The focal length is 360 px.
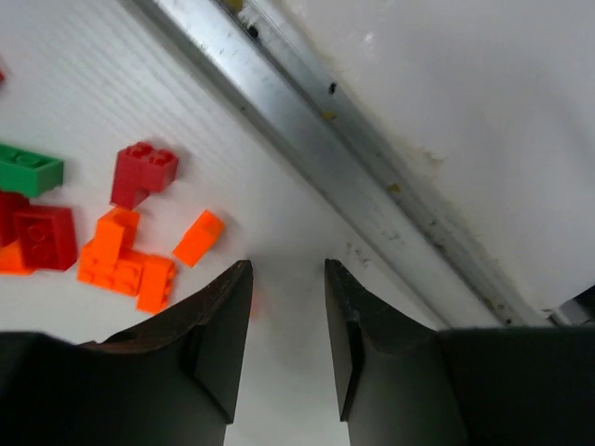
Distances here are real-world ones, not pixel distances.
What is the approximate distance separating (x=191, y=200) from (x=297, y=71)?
6.5 cm

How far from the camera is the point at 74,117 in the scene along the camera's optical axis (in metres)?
0.128

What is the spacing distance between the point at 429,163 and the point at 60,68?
0.131m

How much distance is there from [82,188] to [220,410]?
97mm

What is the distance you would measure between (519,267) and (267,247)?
0.102 m

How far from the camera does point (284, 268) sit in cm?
15.1

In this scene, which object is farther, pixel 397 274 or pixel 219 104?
pixel 397 274

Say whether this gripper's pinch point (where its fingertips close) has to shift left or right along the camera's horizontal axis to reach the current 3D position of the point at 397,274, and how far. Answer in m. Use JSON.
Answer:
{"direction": "right", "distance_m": 0.051}

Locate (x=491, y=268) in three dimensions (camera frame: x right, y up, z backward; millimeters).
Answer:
(90, -19, -171)

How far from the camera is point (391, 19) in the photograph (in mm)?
111

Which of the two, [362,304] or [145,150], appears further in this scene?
[145,150]

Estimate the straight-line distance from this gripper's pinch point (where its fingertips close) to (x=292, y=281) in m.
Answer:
0.007

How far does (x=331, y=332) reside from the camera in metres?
0.140

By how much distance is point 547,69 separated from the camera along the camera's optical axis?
116mm

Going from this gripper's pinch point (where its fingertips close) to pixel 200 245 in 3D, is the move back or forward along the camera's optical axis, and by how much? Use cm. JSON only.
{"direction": "back", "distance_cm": 1.8}

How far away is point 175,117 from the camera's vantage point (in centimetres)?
12.8

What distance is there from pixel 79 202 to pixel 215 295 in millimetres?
77

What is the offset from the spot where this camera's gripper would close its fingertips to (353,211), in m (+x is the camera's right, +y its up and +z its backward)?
(0.029, 0.024, -0.010)

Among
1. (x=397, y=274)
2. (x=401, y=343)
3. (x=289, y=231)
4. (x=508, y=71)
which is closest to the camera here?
(x=401, y=343)

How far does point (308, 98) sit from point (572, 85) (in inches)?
3.53

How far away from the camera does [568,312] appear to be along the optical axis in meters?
0.158

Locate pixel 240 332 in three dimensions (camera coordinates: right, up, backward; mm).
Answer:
(-22, -38, -132)

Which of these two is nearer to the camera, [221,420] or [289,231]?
[221,420]

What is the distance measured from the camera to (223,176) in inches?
5.34

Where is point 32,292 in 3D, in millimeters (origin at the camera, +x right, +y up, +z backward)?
(-116, -28, -156)

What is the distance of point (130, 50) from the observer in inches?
4.70

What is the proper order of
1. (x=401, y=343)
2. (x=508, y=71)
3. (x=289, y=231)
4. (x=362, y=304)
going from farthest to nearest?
(x=289, y=231)
(x=508, y=71)
(x=362, y=304)
(x=401, y=343)
